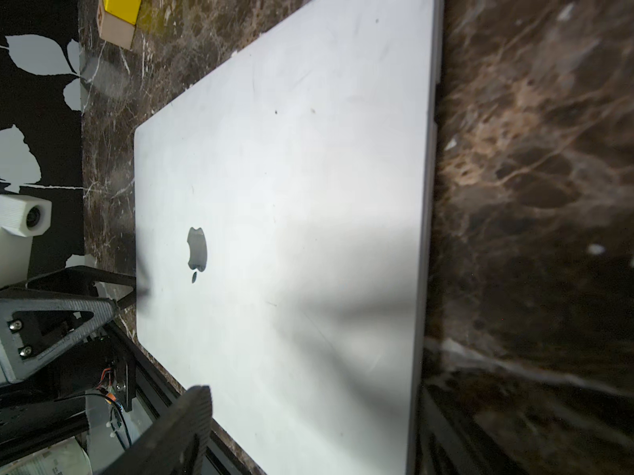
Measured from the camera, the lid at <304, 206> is 121 mm away.
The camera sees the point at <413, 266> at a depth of 92 mm.
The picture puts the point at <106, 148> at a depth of 415 mm.
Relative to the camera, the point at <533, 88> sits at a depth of 78 mm.
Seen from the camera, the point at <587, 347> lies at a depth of 70 mm.
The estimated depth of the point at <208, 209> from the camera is 178 mm.
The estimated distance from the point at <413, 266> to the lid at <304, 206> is 53 mm.
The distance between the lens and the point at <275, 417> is 137 mm.
